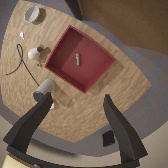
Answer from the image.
<question>How far is the bulb near 35,52 located from the spot at pixel 96,72?
[a] 11.1 in [b] 6.6 in [c] 18.5 in [d] 3.9 in</question>
<answer>[a] 11.1 in</answer>
<question>Which is nearer to the camera, would you say: the spot at pixel 96,72 or the spot at pixel 97,104?
[a] the spot at pixel 96,72 [b] the spot at pixel 97,104</question>
<answer>[a] the spot at pixel 96,72</answer>
<question>The bin near 87,58 from the spot at pixel 129,66, distance?
[a] 7.8 in [b] 3.6 in [c] 16.9 in</question>
<answer>[a] 7.8 in</answer>
<question>please estimate depth for the battery near 77,59
[a] 20.2 in [b] 50.7 in [c] 12.8 in [d] 32.0 in</question>
<answer>[c] 12.8 in</answer>
<question>Estimate the distance from the camera to the nut near 38,65.
[a] 28.4 in [b] 13.9 in [c] 6.8 in</question>
<answer>[b] 13.9 in</answer>
<question>i need the depth for the bulb near 35,52
[a] 5.6 in [b] 11.3 in [c] 22.8 in</question>
<answer>[b] 11.3 in</answer>
<question>The bowl near 31,14 — depth?
[a] 9.1 in [b] 16.8 in</question>
<answer>[a] 9.1 in</answer>
